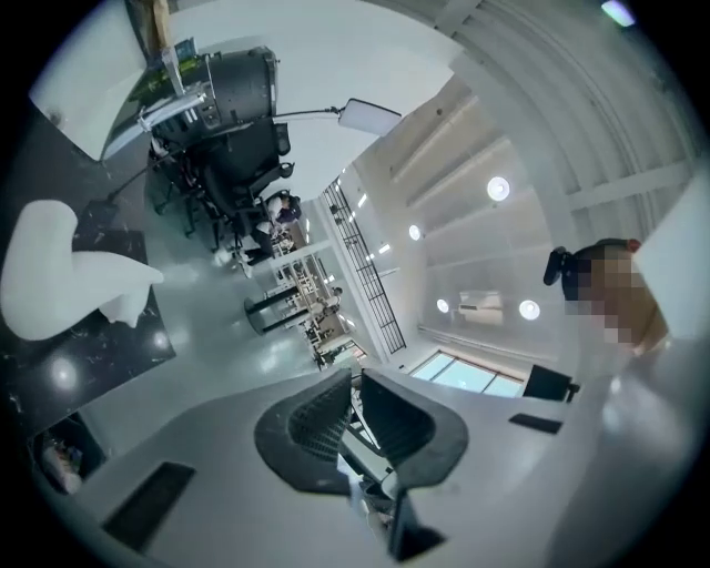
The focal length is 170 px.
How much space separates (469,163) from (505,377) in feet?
19.729

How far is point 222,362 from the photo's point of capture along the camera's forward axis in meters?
1.005

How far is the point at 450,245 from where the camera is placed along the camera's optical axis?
5.315 m

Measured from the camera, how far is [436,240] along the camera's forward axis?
19.069 feet

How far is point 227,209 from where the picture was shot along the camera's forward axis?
1041 millimetres

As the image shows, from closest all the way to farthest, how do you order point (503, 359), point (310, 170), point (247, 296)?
point (247, 296) → point (310, 170) → point (503, 359)

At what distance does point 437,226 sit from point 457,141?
9.602 feet

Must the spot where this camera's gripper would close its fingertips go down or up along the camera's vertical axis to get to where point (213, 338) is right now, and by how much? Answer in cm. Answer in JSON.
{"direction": "down", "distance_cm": 36.3}

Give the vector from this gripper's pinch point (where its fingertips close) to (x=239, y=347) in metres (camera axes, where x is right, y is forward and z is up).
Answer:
(-1.176, 1.250, -0.555)

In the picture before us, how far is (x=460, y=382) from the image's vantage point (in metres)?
4.024

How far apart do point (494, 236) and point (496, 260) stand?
2.202ft

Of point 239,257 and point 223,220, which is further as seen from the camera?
point 239,257

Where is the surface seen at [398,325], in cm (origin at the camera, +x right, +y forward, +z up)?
(157.1, 651.2, -162.8)

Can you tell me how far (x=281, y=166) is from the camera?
1428 mm

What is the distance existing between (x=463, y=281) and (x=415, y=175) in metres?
4.295

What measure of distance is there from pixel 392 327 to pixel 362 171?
671.8cm

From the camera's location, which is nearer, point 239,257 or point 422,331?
point 239,257

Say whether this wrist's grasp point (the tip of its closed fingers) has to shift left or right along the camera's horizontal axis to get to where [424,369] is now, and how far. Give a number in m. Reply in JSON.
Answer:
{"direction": "right", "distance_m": 2.219}

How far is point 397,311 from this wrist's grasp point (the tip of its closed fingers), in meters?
6.713

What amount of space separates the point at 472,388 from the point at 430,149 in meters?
7.521

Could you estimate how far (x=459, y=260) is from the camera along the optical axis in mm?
5172

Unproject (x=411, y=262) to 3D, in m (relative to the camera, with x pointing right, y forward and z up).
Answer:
(2.151, 6.796, 0.956)

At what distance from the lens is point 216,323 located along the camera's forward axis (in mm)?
1142

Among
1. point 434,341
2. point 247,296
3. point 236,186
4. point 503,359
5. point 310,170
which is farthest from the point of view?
point 434,341

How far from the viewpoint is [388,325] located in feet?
20.825

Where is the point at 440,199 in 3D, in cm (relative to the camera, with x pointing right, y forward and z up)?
(282.1, 510.3, 299.5)
